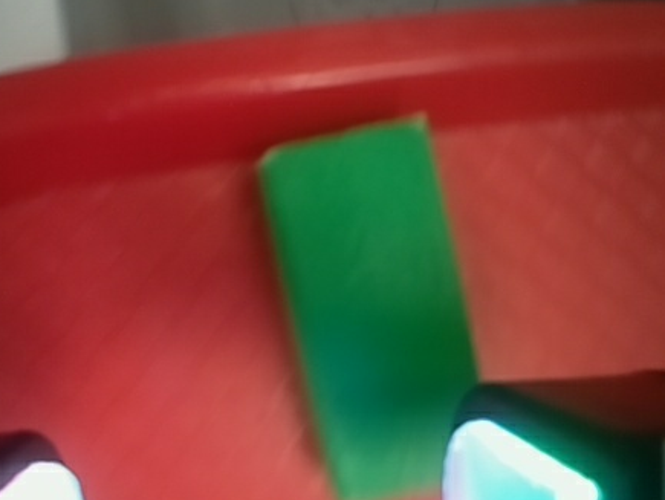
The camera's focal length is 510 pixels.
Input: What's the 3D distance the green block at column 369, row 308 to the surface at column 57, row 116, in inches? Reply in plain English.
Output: Measured point to point, the green block at column 369, row 308 and the surface at column 57, row 116 are 2.6 in apart.
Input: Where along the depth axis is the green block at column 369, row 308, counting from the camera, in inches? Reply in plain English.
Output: The camera depth at the green block at column 369, row 308 is 3.7 in.
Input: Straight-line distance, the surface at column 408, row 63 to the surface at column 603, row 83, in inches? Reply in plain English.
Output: The distance separating the surface at column 408, row 63 and the surface at column 603, row 83 is roughly 1.9 in.
